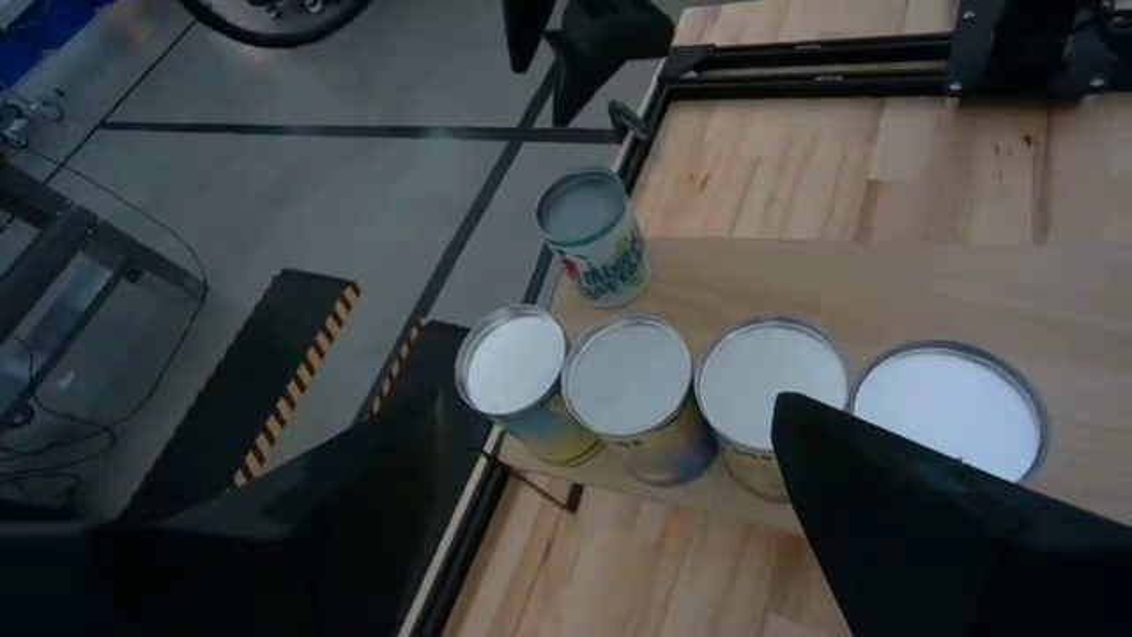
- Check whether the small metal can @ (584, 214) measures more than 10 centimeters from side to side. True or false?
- False.
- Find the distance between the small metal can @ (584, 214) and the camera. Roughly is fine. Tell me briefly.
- I'd say 37 centimeters.
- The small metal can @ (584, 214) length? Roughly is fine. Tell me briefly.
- 10 centimeters, roughly.
